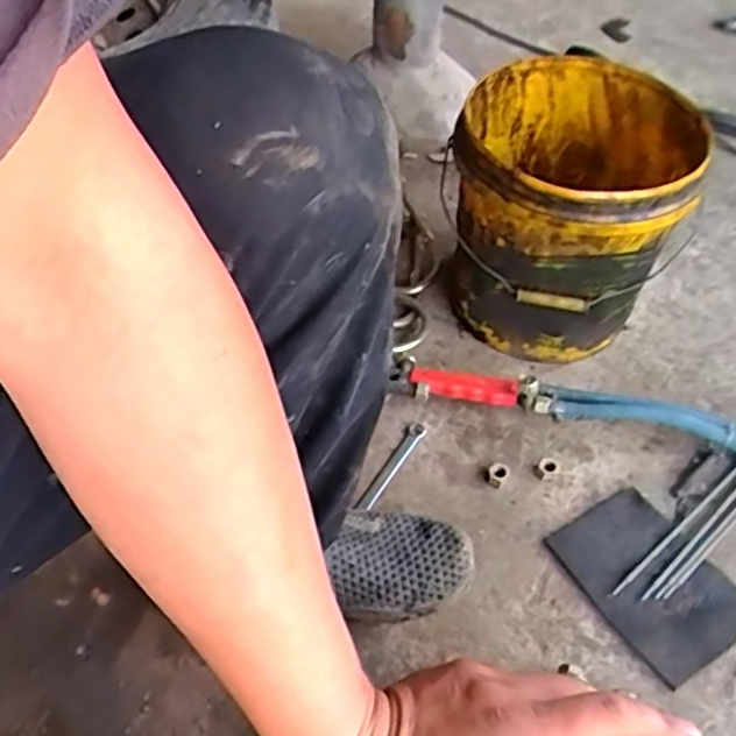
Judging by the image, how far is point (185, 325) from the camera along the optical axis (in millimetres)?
251

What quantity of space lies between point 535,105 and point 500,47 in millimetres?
564

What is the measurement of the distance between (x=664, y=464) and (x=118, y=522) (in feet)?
2.136

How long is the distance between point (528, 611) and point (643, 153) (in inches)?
19.76

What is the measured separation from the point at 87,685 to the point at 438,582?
0.322 meters

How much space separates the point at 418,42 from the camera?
1.119 metres

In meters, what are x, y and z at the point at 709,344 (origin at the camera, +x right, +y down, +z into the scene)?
(0.406, -0.028, 0.881)

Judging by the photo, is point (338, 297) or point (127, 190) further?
point (338, 297)

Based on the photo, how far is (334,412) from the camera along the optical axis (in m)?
0.466

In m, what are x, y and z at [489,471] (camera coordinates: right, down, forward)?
(0.127, 0.107, 0.773)

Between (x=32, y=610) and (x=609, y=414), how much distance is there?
23.85 inches

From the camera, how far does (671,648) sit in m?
0.659

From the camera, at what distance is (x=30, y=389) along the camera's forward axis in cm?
26.5

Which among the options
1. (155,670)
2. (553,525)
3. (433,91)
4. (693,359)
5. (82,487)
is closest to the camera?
(82,487)

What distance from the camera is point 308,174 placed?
11.58 inches

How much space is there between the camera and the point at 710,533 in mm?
726

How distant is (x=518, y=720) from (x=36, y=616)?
1.754 ft

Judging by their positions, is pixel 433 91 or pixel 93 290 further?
pixel 433 91

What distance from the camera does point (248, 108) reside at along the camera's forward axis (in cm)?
28.8

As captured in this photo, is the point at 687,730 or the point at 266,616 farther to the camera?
the point at 687,730

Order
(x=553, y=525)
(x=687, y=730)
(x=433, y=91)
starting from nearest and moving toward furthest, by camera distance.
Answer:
1. (x=687, y=730)
2. (x=553, y=525)
3. (x=433, y=91)

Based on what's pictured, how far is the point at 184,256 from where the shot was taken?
0.842 feet

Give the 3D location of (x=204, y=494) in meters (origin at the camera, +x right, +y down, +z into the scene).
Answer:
(-0.060, 0.046, 0.270)
